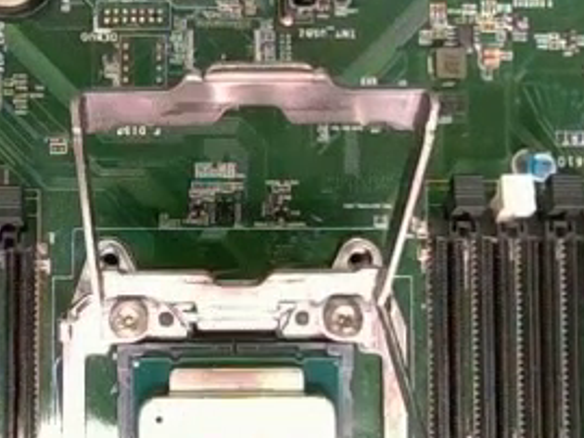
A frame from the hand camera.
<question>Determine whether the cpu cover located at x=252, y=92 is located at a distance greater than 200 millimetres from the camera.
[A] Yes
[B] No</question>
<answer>[B]</answer>
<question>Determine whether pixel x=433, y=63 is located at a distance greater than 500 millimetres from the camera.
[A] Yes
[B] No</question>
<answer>[B]</answer>
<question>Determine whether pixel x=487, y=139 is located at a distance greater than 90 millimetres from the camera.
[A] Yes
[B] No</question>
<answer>[A]</answer>
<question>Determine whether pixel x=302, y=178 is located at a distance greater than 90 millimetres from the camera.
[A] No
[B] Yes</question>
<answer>[B]</answer>
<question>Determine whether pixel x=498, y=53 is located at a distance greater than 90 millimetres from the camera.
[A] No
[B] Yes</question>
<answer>[B]</answer>
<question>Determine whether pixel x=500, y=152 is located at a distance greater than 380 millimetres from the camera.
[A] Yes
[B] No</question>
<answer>[B]</answer>
